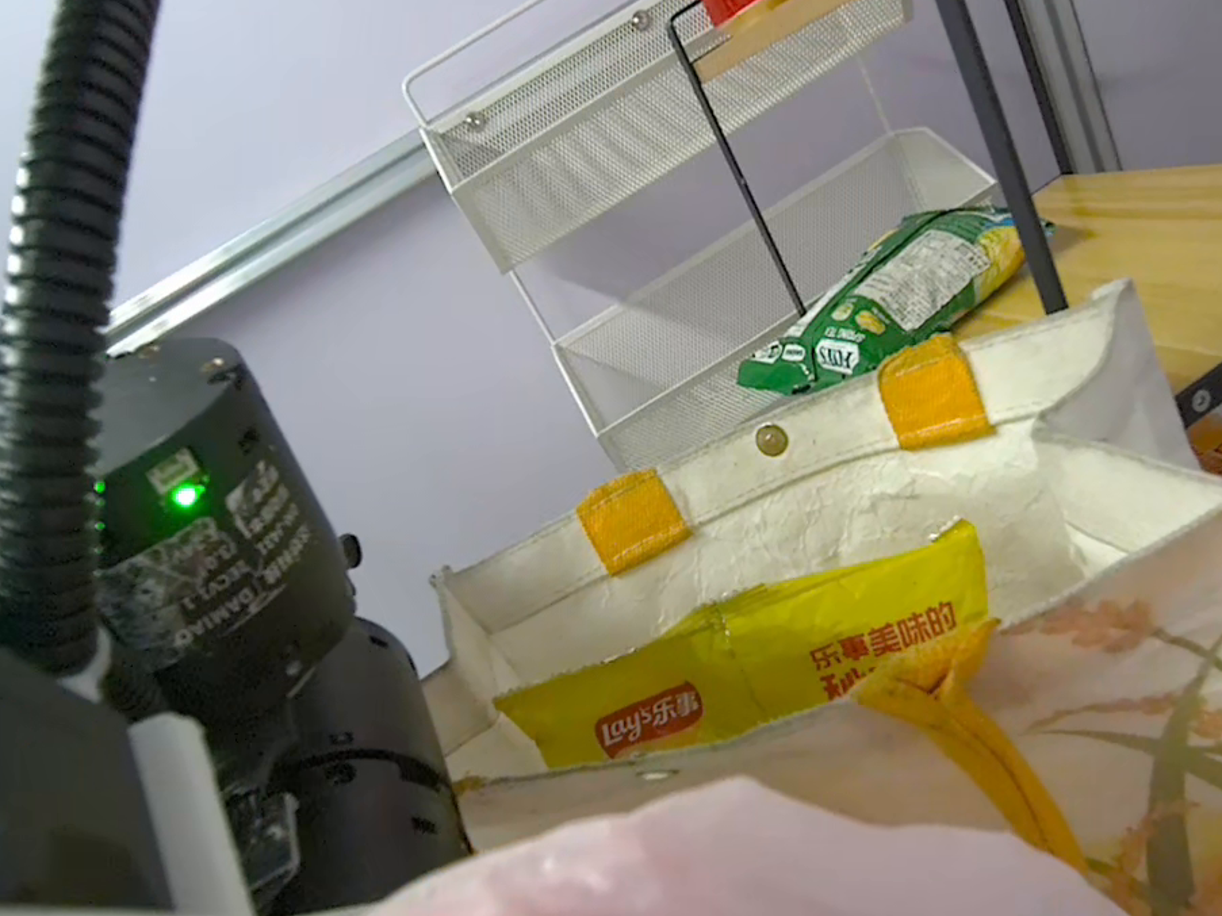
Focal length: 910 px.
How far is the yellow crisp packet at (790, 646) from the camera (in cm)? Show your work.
True size ≈ 16.6 cm
Edges: (527, 736), (986, 580)
Size in pixels = √((986 - 527)² + (736 - 580)²) = 485 px
Depth = focal length · true size / size in pixels = 910 · 16.6 / 485 = 31.1 cm
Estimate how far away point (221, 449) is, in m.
0.159
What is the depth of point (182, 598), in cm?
15.5
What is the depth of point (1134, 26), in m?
0.691
